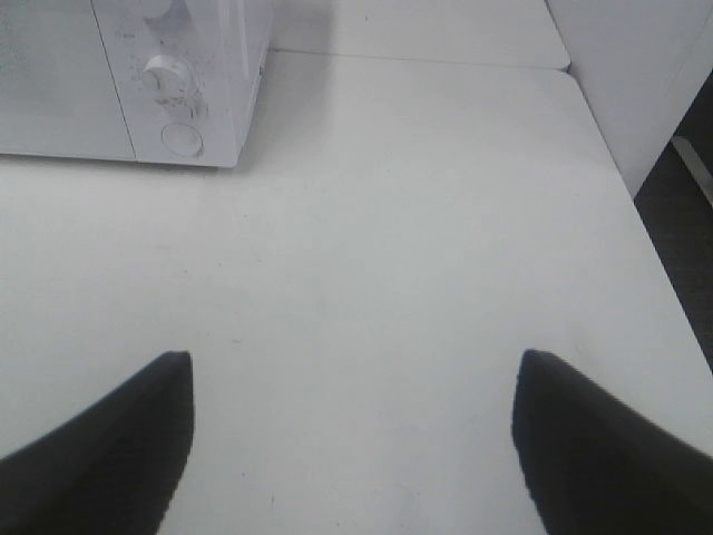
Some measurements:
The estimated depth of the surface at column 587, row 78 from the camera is 0.68 metres.
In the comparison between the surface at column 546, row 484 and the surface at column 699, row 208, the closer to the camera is the surface at column 546, row 484.
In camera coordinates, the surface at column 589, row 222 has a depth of 0.53 metres.
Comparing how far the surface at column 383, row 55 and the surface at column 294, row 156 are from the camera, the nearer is the surface at column 294, row 156.
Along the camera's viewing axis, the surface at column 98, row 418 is 0.09 metres out.
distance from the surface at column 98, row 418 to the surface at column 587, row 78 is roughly 0.71 metres
